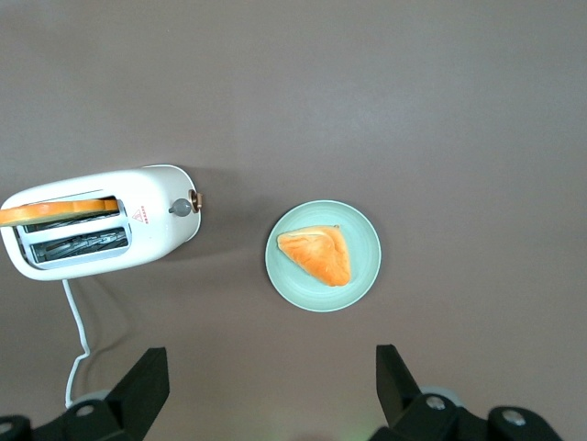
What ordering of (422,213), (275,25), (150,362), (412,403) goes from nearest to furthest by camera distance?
(412,403) → (150,362) → (275,25) → (422,213)

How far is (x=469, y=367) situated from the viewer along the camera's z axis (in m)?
0.68

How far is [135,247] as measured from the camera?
463mm

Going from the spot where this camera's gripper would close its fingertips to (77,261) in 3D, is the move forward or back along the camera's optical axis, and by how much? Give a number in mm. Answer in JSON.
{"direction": "forward", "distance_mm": 316}

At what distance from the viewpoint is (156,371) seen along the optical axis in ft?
0.42

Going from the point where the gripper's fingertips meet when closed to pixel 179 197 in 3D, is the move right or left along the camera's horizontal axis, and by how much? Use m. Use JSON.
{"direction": "left", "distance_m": 0.163}

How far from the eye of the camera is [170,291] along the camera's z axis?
0.65 m

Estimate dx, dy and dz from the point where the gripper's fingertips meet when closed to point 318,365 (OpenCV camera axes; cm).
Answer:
(5.0, 22.2, 51.9)

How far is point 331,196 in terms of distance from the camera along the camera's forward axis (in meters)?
0.62

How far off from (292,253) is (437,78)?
0.38m

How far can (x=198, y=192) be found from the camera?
61.7 cm

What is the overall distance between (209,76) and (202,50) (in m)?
0.04

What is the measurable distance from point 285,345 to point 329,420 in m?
0.18

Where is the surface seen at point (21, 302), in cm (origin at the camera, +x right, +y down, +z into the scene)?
(-50.8, 15.0, 64.4)

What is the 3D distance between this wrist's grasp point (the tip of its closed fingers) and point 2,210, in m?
0.39

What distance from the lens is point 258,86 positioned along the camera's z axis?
1.931 feet

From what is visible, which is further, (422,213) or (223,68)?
(422,213)

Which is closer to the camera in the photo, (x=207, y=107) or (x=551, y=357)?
(x=207, y=107)

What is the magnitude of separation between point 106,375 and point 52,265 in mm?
310

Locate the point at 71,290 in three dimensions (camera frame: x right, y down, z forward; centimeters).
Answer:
(-40.4, 12.4, 62.5)

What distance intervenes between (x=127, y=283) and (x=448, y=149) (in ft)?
2.04

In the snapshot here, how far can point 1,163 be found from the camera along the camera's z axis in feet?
1.98

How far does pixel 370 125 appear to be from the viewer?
1.974 feet

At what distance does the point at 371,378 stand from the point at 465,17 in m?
0.66

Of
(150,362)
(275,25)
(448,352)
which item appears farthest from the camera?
(448,352)

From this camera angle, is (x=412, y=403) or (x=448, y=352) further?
(x=448, y=352)

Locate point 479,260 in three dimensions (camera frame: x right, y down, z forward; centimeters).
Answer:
(33.3, 7.2, 64.4)
